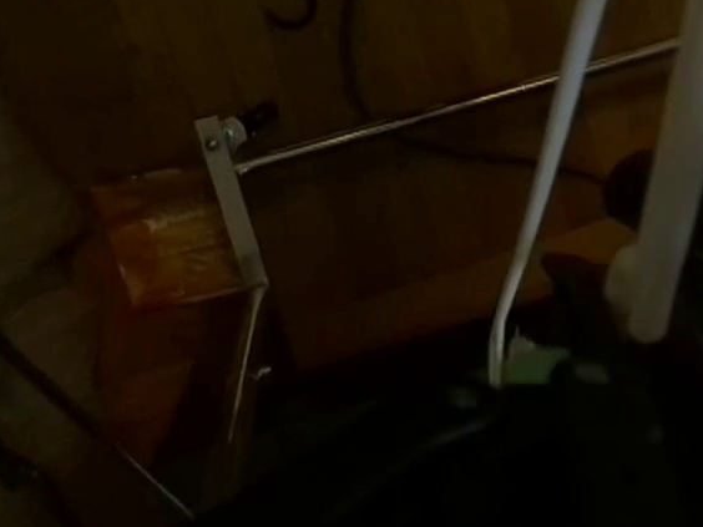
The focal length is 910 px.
lens-to-spot at pixel (65, 327) distance (cm) ... 87
3D dist the spot at pixel (177, 254) to the spot at pixel (65, 327) (cm) ... 17
the spot at pixel (100, 410) camera range (cm) ... 92
the spot at pixel (617, 51) camera distance (cm) ... 100
the spot at pixel (485, 213) z-depth (cm) ... 103
range the spot at pixel (100, 410) to the spot at pixel (601, 109) (cm) ... 62
